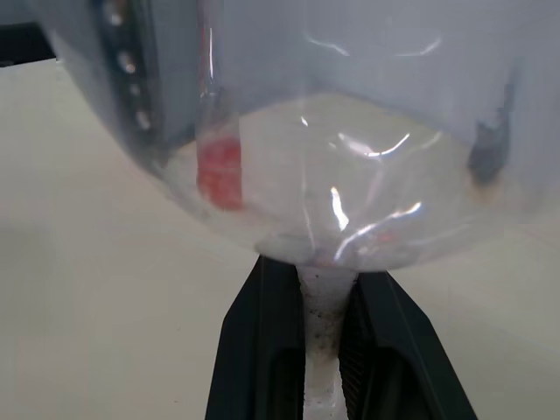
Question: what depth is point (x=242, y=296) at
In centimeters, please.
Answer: 6.7

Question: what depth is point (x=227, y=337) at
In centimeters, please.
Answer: 6.1

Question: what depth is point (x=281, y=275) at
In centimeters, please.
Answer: 7.0

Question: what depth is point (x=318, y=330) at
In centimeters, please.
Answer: 7.5

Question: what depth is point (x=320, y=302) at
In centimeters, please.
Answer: 7.2

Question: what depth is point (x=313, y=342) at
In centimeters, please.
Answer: 7.6

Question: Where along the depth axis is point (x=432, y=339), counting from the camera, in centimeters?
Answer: 6.4

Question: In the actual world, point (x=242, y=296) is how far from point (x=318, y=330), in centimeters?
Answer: 2.0

